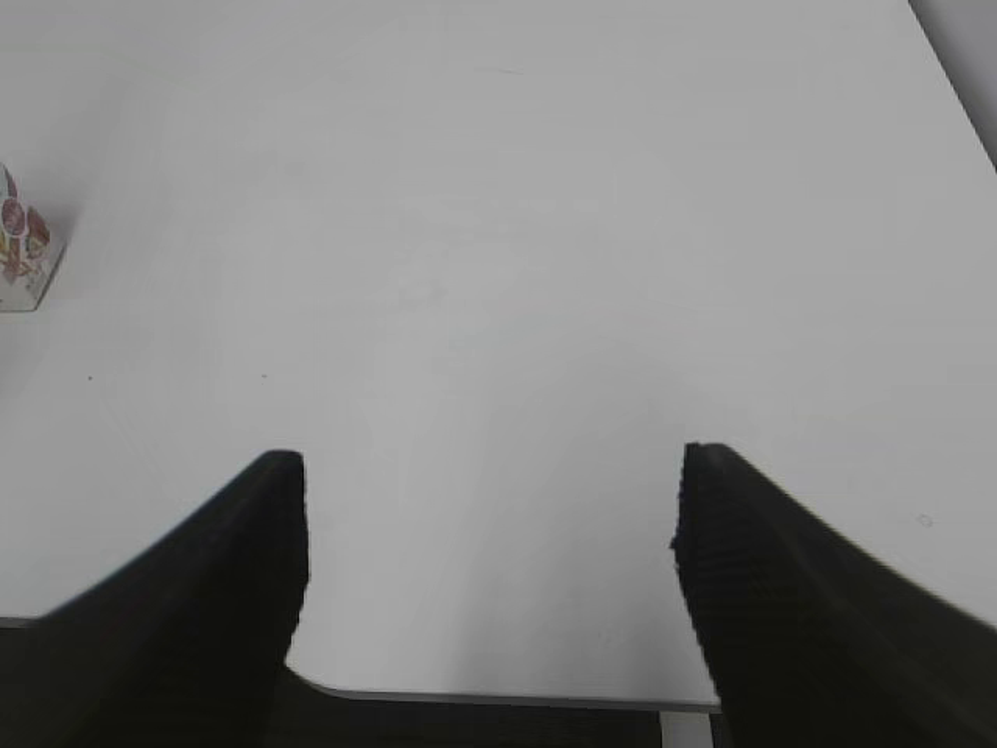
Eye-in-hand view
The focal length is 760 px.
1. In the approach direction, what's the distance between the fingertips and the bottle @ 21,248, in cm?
Approximately 29.3 centimeters
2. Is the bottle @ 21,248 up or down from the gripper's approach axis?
Down
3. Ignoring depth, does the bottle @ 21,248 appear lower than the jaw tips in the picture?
No
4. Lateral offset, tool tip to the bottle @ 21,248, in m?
0.241 meters left
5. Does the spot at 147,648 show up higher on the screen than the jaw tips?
No
